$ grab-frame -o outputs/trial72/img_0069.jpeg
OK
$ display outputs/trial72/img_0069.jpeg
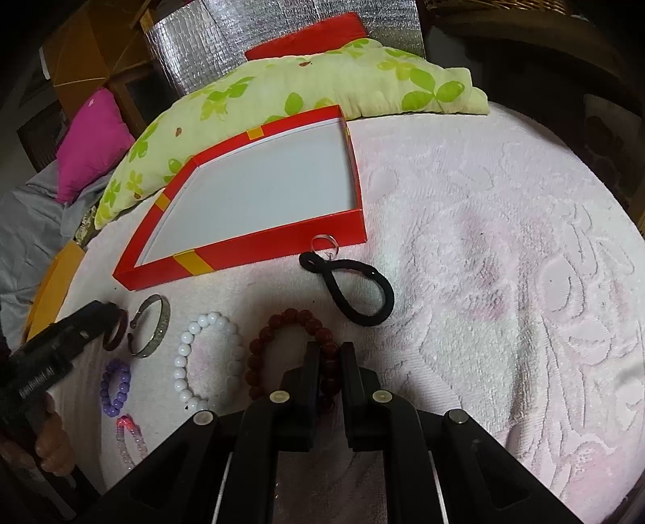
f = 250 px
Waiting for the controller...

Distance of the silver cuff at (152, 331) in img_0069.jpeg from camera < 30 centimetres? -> yes
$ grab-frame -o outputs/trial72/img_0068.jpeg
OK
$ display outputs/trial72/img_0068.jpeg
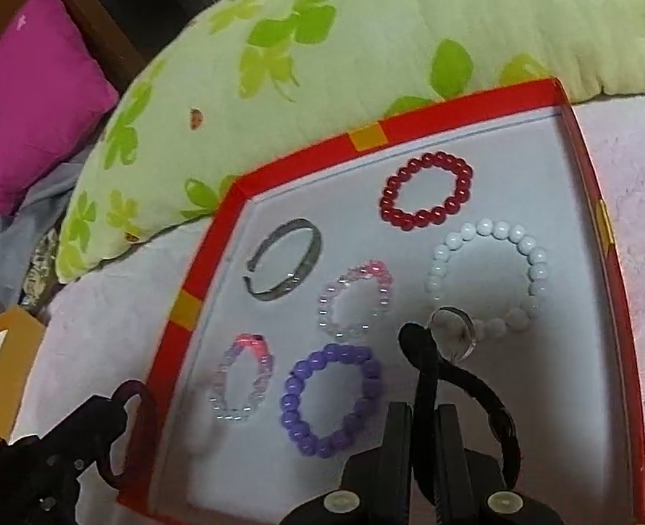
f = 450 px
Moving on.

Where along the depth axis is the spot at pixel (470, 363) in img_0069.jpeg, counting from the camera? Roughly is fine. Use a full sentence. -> The distance from the camera to the spot at pixel (470, 363) in img_0069.jpeg is 11 centimetres.
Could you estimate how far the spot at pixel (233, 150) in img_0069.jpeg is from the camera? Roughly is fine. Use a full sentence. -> Along the camera's viewing axis, the spot at pixel (233, 150) in img_0069.jpeg is 35 centimetres out.
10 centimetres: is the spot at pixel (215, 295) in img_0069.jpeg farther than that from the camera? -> yes
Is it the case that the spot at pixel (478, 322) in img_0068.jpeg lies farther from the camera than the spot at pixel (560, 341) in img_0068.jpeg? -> yes
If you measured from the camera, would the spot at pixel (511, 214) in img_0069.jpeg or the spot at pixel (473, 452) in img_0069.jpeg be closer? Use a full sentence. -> Comparing the spot at pixel (511, 214) in img_0069.jpeg and the spot at pixel (473, 452) in img_0069.jpeg, the smaller distance from the camera belongs to the spot at pixel (473, 452) in img_0069.jpeg.
